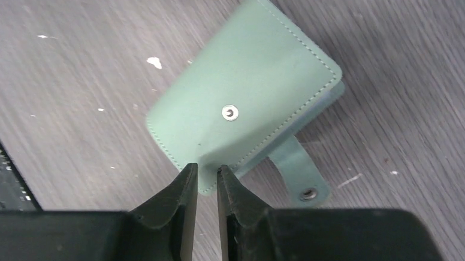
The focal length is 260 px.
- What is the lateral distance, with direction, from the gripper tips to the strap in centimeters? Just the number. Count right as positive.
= +6
